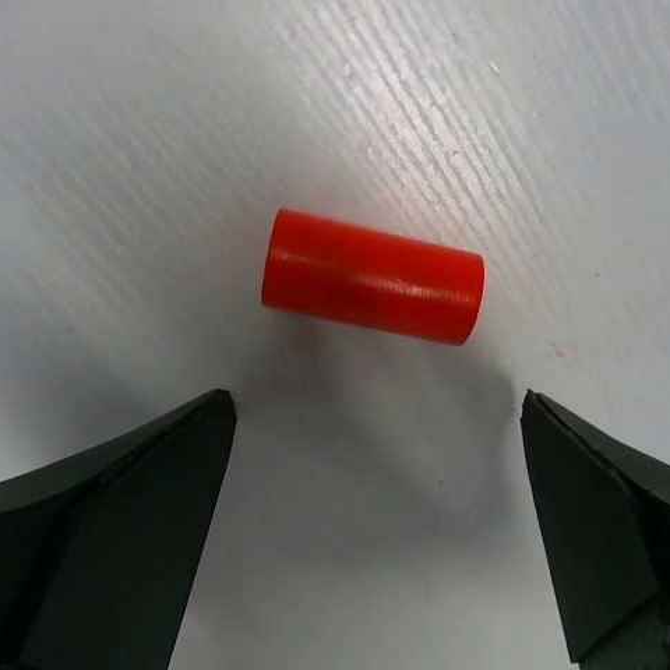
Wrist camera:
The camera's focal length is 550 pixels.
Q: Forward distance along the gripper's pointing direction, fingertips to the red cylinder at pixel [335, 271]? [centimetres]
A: 0.9 centimetres.
